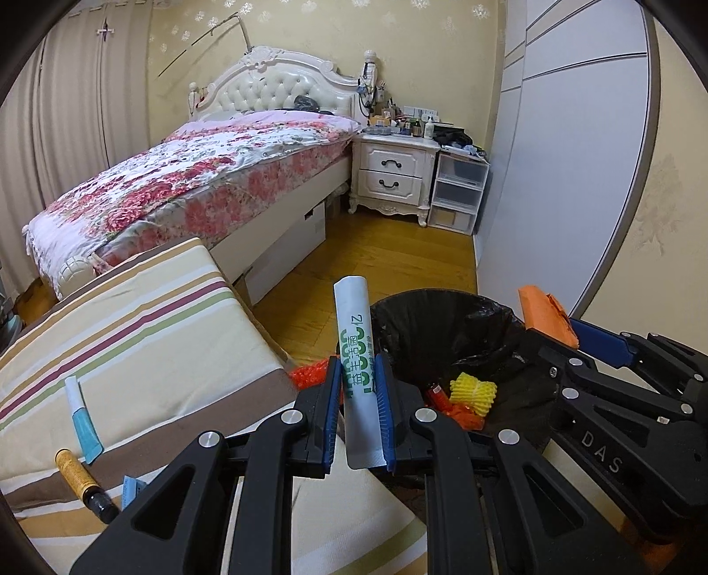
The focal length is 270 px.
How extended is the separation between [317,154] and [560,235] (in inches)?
42.05

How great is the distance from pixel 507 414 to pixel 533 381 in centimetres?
5.6

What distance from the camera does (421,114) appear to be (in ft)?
5.14

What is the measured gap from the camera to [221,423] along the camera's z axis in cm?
14.8

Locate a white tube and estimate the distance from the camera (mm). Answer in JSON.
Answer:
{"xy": [356, 367], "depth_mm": 115}

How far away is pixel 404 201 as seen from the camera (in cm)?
162.2

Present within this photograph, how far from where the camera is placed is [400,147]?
1414mm

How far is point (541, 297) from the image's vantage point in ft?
0.47

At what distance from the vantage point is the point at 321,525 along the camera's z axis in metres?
0.11

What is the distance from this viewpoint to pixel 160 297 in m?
0.23

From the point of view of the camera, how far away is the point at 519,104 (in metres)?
0.78

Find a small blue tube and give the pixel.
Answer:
[82, 420]

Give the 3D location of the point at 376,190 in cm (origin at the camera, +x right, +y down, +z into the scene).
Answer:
(11.8, -67.2, 162.3)

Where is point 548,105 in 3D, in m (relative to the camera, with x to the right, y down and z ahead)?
(0.567, -0.573, 0.499)

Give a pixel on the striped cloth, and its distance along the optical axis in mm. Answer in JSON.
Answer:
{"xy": [146, 336], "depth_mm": 191}

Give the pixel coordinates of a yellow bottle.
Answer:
(82,478)

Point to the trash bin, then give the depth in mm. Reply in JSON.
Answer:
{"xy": [447, 327], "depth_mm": 377}

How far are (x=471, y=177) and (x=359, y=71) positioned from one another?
1115 mm

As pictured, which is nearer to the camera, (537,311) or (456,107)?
(537,311)

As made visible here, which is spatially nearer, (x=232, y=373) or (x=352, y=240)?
(x=232, y=373)

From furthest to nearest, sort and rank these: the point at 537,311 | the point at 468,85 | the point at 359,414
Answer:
the point at 468,85
the point at 537,311
the point at 359,414

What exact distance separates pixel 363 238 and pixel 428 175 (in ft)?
1.83
